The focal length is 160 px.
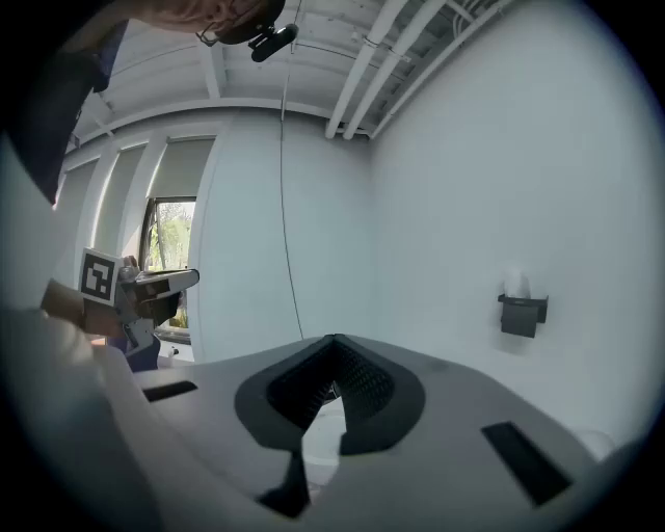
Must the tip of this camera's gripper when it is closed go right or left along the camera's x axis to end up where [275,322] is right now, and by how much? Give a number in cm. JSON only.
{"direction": "left", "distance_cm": 47.9}

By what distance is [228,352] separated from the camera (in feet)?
3.386

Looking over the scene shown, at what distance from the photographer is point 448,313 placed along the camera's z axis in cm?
72.7

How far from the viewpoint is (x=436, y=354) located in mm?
744

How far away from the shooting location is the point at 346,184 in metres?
1.482

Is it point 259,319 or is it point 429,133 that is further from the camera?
point 259,319

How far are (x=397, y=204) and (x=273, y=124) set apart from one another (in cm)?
158.7

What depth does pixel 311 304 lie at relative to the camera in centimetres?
126.0

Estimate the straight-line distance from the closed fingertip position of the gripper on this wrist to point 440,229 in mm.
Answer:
968

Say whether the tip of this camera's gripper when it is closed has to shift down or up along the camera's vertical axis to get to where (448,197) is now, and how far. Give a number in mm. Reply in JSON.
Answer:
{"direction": "up", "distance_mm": 412}

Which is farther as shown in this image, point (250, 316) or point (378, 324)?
point (378, 324)

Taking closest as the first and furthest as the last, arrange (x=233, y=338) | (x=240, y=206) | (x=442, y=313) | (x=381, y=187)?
(x=442, y=313), (x=233, y=338), (x=240, y=206), (x=381, y=187)

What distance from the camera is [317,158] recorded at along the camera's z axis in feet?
4.680

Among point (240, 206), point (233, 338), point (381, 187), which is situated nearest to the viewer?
point (233, 338)

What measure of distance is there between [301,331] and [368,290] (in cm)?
68.7

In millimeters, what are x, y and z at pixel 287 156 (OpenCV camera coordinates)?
(-483, -1026, 1344)

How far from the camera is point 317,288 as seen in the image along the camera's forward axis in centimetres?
129.0

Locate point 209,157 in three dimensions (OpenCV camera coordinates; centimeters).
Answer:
(-125.7, -102.4, 113.7)

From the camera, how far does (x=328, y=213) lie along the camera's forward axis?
4.573ft

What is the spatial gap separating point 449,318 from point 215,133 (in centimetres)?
275.6

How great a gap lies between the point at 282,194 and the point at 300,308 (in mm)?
986

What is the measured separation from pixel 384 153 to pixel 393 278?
47.83 inches

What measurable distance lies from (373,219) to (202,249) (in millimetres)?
1580

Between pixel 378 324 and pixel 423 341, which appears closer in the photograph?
pixel 423 341

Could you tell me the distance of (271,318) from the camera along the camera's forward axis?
45.84 inches

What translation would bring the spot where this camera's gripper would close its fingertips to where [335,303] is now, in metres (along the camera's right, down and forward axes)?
(-0.006, 0.314, 1.210)

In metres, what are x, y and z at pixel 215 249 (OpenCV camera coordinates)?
(-0.988, -0.091, 1.103)
